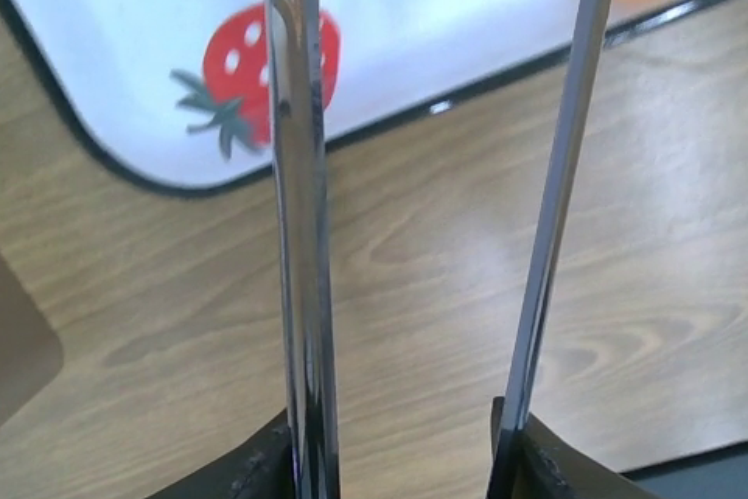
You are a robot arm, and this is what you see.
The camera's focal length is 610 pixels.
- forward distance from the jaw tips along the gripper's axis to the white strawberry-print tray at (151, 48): 13.1 cm
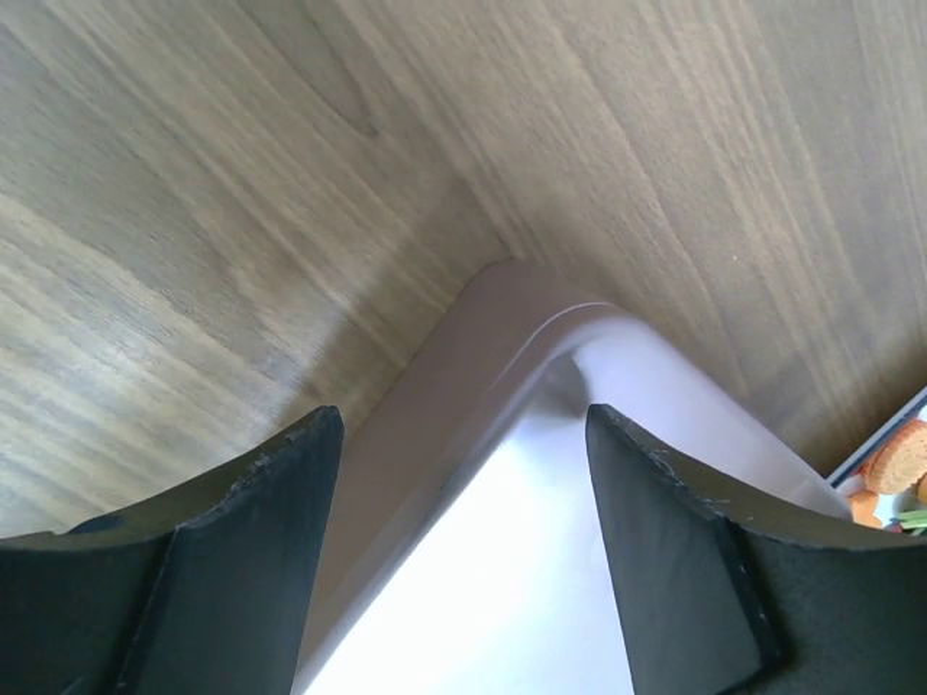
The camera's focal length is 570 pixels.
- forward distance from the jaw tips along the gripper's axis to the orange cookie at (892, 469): 6.9 cm
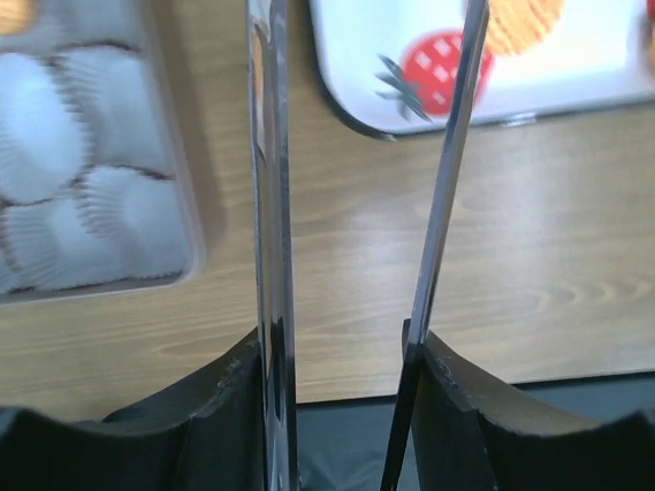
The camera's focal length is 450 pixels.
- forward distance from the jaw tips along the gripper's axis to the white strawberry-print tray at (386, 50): 17.2 cm
